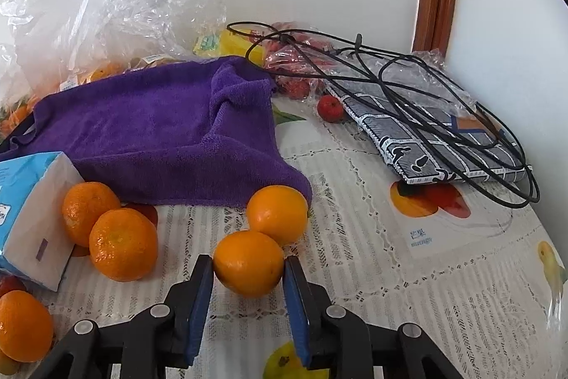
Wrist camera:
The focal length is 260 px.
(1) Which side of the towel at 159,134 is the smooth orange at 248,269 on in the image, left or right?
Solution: Right.
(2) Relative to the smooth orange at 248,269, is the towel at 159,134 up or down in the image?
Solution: Up.
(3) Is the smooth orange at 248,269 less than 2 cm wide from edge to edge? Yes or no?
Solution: No.
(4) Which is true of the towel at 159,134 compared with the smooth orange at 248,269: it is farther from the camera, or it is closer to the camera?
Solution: Farther.
